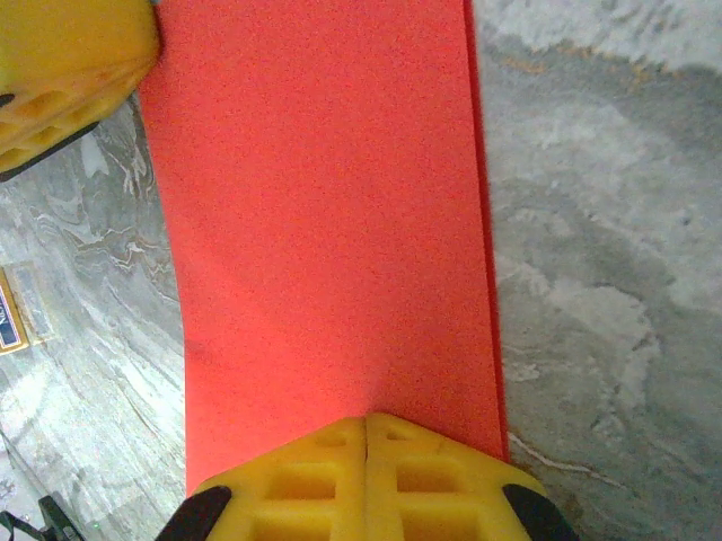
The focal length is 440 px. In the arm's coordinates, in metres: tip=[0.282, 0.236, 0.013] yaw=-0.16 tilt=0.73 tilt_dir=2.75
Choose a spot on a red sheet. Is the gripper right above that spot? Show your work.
Red sheet: at (314, 135)
Where the gripper would land: (373, 433)
Gap right in the image ≈ -0.012 m
Gap up in the image ≈ 0.061 m
Image right, in the arm's axes = (cos(yaw), sin(yaw)) = (cos(-0.16), sin(-0.16)) = (0.987, -0.159)
Image up, in the arm's axes = (-sin(yaw), cos(yaw)) = (0.159, 0.987)
Move = gap right × image right + gap up × image up = -0.012 × (0.987, -0.159) + 0.061 × (0.159, 0.987) = (-0.002, 0.062) m
New position = tip + move = (0.282, 0.236) + (-0.002, 0.062) = (0.280, 0.298) m
Distance to move = √((-0.002)² + 0.062²) = 0.062 m
Lined up (within 0.02 m)? 0.062 ≥ 0.02, so no
